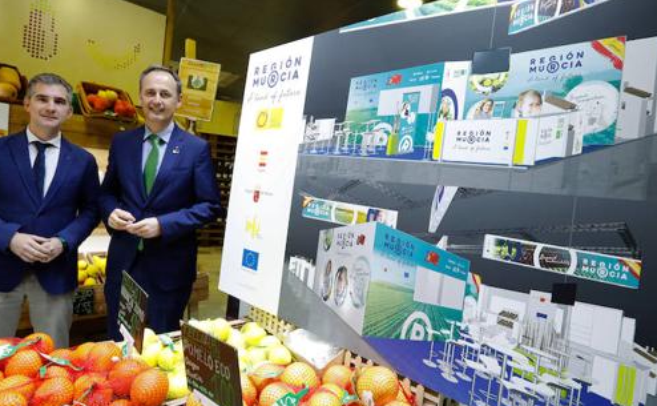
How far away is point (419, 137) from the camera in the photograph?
45.2 inches

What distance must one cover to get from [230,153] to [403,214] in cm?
982

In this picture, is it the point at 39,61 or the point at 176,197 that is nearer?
the point at 176,197

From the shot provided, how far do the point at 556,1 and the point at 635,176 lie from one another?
15.3 inches

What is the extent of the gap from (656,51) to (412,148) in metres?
0.52

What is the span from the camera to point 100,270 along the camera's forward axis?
11.6 ft

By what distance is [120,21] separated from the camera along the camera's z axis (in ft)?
15.3

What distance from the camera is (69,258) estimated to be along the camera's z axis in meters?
2.34

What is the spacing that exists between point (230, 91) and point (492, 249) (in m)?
12.1

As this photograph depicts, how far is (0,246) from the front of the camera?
6.75 ft

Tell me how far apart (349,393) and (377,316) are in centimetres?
26

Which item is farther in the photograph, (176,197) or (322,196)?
(176,197)

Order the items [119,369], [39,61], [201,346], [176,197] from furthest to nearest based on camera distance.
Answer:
[39,61]
[176,197]
[119,369]
[201,346]

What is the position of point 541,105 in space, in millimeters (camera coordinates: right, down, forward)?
(426, -194, 927)

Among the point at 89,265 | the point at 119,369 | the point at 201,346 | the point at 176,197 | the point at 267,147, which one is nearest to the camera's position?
the point at 201,346

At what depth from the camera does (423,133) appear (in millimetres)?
1138

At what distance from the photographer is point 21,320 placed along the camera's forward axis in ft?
9.92

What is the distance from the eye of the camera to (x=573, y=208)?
88cm

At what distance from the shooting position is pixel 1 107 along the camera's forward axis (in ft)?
11.1

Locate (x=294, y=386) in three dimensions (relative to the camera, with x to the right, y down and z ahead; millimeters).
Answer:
(-96, 520, 1323)

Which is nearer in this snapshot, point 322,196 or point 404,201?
point 404,201

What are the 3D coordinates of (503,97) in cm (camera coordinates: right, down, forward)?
(37, -22, 99)

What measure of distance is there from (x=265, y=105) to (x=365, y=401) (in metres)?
1.03
